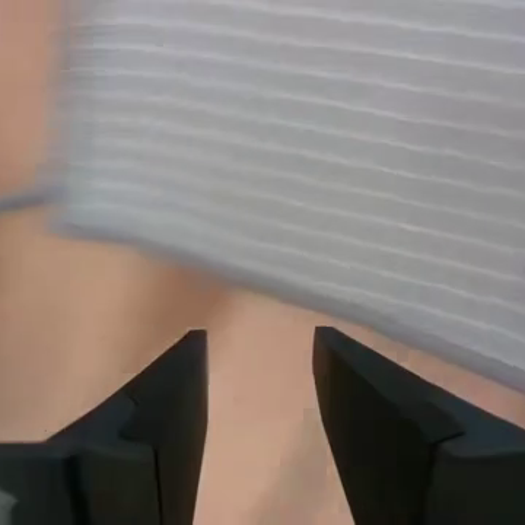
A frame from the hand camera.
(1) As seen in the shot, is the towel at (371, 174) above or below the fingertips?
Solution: Above.
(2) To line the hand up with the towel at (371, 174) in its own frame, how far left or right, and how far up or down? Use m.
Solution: 0.037m right / 0.033m up.
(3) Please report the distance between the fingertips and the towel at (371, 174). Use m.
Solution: 0.070m.
